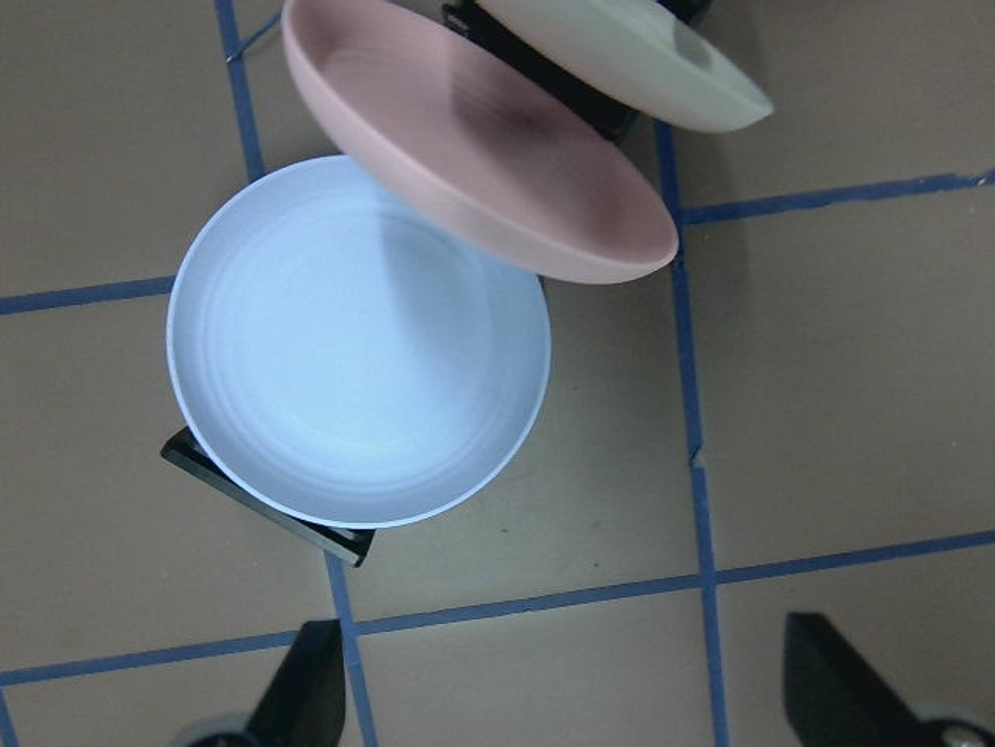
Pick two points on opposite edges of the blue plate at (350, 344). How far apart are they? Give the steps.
Real size ~ 20.2 cm
Opposite edges: (185, 257), (511, 458)
Size in pixels = sqrt((511 - 185)**2 + (458 - 257)**2) = 383 px
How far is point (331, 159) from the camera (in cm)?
40.0
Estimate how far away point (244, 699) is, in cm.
50.3
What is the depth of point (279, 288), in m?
0.421
